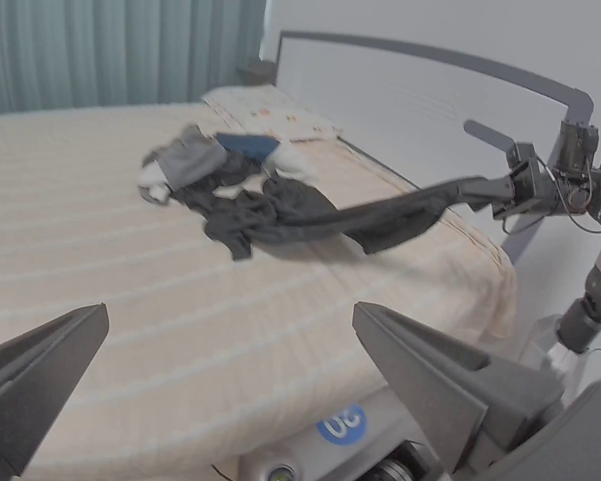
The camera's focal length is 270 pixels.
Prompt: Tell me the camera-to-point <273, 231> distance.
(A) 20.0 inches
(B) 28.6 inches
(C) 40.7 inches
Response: (A)

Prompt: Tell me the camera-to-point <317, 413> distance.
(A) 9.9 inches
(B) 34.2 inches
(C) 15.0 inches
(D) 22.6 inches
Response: (C)

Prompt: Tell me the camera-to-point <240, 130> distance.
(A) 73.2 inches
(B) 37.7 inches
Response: (B)

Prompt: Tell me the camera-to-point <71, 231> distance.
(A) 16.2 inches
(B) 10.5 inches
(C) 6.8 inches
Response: (A)

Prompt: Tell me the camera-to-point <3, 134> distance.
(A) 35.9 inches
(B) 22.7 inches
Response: (B)

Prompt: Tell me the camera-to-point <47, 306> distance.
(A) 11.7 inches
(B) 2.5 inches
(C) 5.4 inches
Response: (A)

